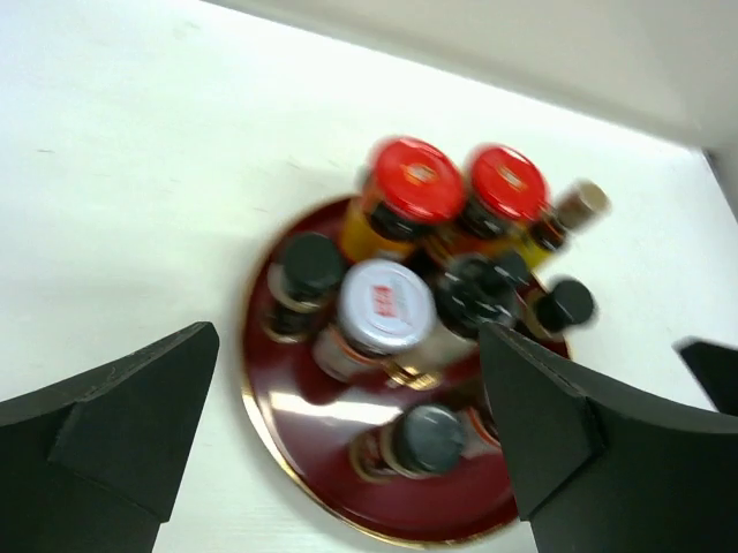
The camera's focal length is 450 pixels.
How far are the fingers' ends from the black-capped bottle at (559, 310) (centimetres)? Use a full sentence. The separation between the fingertips and the black-capped bottle at (559, 310) measures 23.1 centimetres.
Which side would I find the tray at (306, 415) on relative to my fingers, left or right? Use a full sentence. To reach the tray at (306, 415), the hand has to go left.
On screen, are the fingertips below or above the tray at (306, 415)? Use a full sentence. In the picture, the fingertips are above the tray at (306, 415).
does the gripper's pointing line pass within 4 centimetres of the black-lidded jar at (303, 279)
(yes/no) no
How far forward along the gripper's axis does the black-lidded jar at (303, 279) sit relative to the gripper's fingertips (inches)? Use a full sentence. The gripper's remaining advance to be level with the black-lidded jar at (303, 279) is 3.5 inches.
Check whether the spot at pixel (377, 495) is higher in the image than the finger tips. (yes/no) No.
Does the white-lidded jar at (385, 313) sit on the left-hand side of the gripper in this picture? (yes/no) no
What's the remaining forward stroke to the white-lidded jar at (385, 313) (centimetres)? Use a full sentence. The remaining forward travel before the fingers are even with the white-lidded jar at (385, 313) is 8.5 centimetres.
